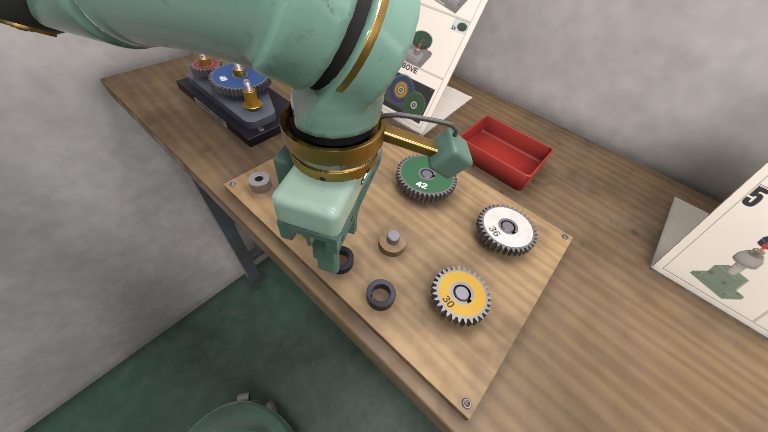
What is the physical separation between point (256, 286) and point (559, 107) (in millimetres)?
1194

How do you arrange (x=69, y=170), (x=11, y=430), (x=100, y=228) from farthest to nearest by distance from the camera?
(x=11, y=430) → (x=100, y=228) → (x=69, y=170)

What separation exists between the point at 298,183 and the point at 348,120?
58 millimetres

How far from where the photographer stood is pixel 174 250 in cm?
90.9

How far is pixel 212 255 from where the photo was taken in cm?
104.4

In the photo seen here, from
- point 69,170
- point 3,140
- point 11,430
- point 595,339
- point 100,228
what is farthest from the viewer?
point 11,430

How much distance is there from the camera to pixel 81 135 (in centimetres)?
58.3

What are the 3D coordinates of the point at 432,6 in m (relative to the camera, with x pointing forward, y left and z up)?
(0.481, -0.079, 0.342)

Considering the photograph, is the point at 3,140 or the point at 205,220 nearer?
the point at 3,140

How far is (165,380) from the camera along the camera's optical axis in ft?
3.241

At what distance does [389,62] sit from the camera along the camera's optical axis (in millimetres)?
138

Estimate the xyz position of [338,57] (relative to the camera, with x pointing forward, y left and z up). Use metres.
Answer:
(0.133, 0.021, 0.072)

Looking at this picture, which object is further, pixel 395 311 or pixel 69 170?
pixel 69 170

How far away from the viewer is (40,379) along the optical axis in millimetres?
819

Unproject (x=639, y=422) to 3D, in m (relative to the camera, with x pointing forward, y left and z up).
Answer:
(0.286, -0.248, -0.200)

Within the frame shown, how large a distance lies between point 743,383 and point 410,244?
38.7 cm

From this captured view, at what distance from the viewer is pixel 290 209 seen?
0.191 meters

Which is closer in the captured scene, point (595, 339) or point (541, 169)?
point (595, 339)

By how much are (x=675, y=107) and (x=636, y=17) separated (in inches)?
6.18

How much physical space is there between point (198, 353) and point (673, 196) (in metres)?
1.376

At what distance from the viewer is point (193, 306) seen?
3.686 feet

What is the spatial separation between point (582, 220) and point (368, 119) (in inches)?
16.39

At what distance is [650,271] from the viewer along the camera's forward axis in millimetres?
398
